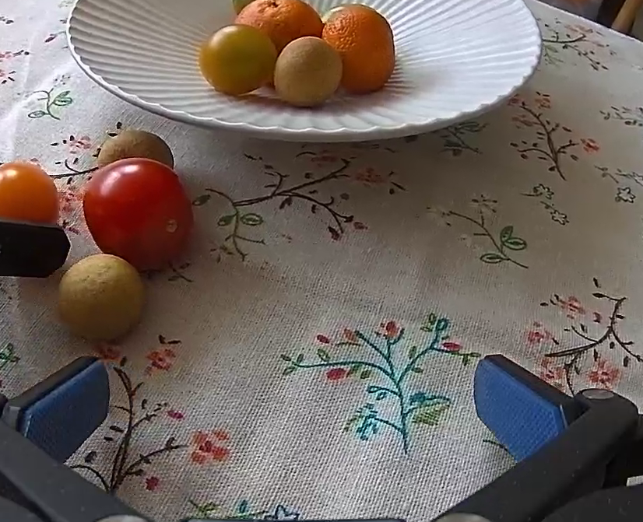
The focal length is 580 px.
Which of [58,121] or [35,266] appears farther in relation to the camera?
[58,121]

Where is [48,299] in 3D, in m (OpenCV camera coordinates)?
(-0.089, 0.014, 0.175)

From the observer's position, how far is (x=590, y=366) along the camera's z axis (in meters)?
0.172

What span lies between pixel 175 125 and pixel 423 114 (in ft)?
0.342

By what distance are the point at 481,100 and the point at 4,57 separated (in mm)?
243

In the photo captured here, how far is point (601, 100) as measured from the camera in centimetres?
27.9

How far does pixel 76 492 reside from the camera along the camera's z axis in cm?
6.2

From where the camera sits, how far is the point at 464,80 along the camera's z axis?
0.218m

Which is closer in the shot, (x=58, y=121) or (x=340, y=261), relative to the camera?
(x=340, y=261)

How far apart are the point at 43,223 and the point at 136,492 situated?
0.091 meters

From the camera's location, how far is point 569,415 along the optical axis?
0.296 feet

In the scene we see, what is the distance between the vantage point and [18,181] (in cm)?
16.7

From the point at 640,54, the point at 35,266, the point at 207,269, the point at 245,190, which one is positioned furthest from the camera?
the point at 640,54

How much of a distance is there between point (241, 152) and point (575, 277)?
5.35 inches

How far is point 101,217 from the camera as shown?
0.559 ft

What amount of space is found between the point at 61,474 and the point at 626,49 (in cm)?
38.9

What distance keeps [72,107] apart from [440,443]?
20.1 centimetres

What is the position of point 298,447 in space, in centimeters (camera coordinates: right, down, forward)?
(-0.6, 5.1, 15.2)

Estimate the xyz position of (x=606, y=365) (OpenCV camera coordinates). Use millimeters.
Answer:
(94, 35, 173)

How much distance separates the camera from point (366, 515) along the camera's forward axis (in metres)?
0.139

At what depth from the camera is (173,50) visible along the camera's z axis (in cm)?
24.2

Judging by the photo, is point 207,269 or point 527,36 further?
point 527,36

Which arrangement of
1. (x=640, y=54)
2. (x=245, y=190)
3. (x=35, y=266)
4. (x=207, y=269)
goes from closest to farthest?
(x=35, y=266) < (x=207, y=269) < (x=245, y=190) < (x=640, y=54)
